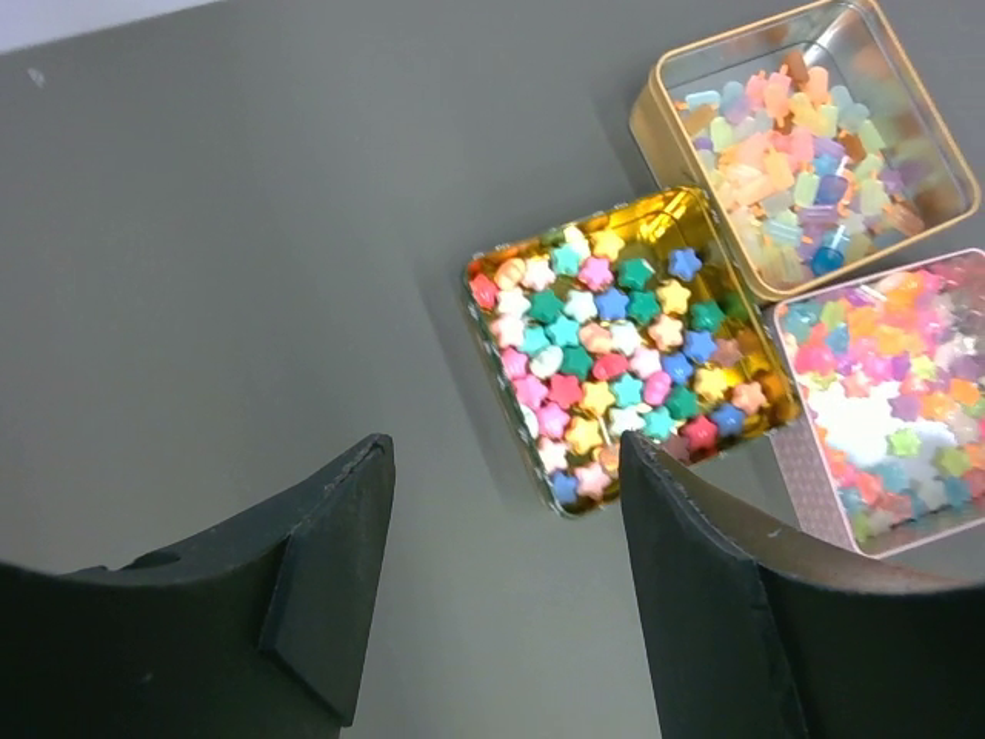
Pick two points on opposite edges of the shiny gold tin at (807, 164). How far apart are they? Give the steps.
Physical span ≈ 19.0 cm
Opposite edges: (740, 28), (858, 265)
Span in the image = √((858 − 740)² + (265 − 28)²) = 265 px
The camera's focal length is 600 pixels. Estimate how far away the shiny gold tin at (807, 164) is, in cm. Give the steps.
Distance = focal length × physical span ÷ span in the image = 600 × 19.0 ÷ 265 = 43.0 cm
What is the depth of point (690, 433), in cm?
40.2
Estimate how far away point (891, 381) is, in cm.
42.7
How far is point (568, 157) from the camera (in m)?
0.441
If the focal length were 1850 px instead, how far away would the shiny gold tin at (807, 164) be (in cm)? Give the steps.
Distance = focal length × physical span ÷ span in the image = 1850 × 19.0 ÷ 265 = 132.6 cm
